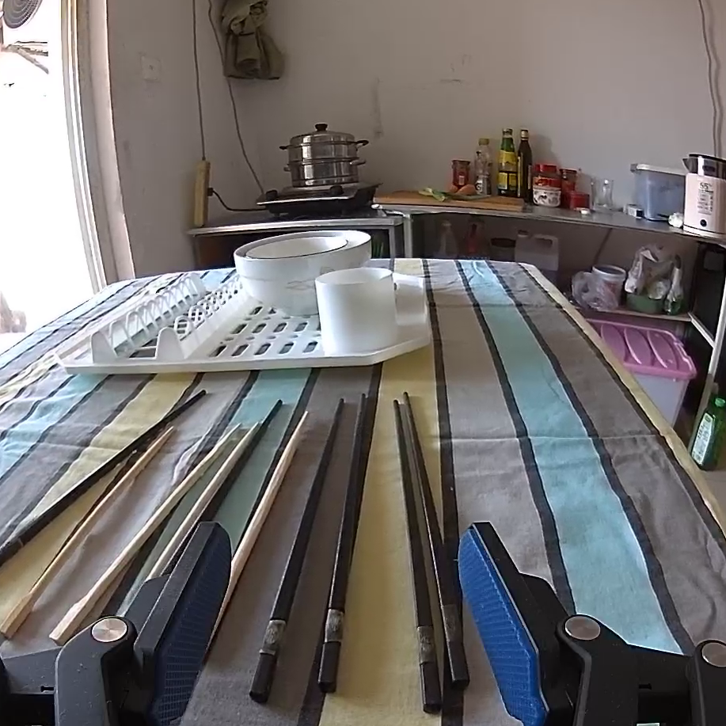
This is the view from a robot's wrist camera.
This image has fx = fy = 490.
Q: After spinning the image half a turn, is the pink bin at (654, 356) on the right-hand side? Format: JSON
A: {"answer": "no"}
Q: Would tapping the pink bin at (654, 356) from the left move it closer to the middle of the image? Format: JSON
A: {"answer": "no"}
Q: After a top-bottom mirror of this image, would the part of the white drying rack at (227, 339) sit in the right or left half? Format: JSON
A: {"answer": "left"}
